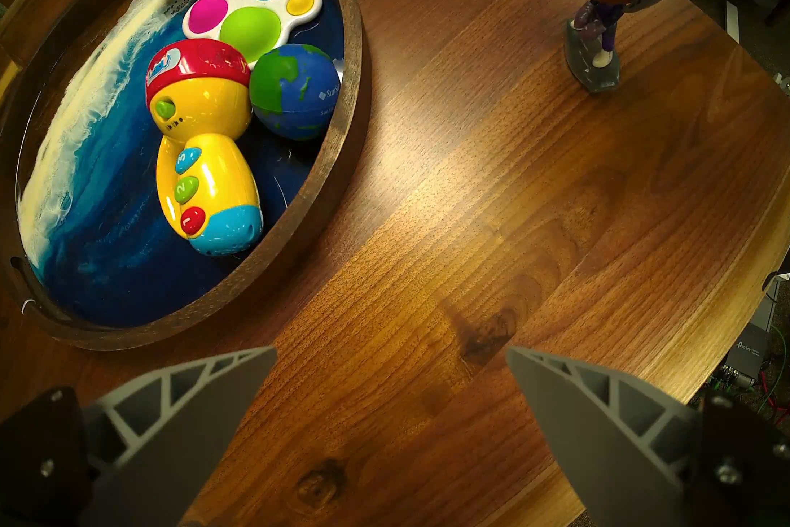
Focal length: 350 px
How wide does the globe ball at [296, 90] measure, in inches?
2.2 inches
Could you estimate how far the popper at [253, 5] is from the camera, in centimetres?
28.5 centimetres
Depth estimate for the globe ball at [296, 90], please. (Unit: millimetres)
212 millimetres
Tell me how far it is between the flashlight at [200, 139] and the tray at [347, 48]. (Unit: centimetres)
12.0 centimetres
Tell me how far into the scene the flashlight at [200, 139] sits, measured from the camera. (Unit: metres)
0.223 metres
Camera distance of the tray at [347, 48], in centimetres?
23.7 centimetres
